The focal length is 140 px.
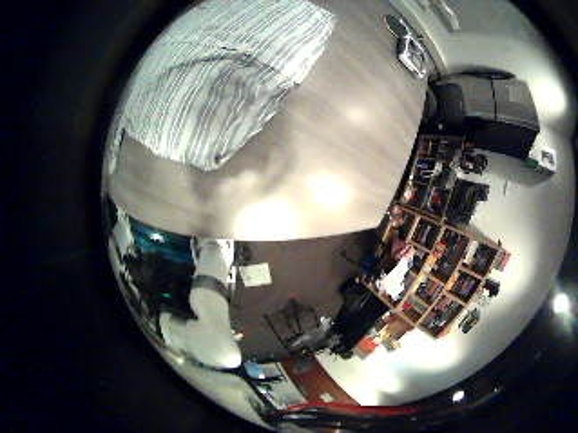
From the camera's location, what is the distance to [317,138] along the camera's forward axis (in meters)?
0.278

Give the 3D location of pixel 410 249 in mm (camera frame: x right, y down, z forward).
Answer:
(1139, 392, 980)

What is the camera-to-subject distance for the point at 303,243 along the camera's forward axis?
1453mm

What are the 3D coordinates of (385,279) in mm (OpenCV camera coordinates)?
(799, 630, 988)

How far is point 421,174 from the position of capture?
4.011 ft

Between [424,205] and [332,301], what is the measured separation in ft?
7.049

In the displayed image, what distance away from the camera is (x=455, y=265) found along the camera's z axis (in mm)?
810

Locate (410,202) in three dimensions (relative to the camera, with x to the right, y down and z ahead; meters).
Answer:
(1.713, -0.150, 1.422)

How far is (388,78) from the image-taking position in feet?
0.688

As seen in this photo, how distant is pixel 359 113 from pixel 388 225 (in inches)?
72.27

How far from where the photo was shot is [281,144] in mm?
270

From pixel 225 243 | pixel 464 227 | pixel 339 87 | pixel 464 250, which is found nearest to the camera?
pixel 339 87

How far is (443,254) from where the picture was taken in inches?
38.87

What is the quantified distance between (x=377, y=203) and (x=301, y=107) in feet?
1.310

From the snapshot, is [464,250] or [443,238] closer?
[464,250]

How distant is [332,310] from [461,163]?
316.1 cm

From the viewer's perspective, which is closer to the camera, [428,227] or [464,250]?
[464,250]

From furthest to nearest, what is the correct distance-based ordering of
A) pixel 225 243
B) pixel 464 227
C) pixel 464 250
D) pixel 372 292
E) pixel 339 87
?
pixel 372 292, pixel 464 227, pixel 464 250, pixel 225 243, pixel 339 87

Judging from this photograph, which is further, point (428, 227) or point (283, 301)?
point (283, 301)

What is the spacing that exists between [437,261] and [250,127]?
89.36 inches

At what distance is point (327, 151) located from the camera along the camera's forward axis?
0.968 feet

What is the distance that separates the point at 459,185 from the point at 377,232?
4.473ft

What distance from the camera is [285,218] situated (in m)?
0.346
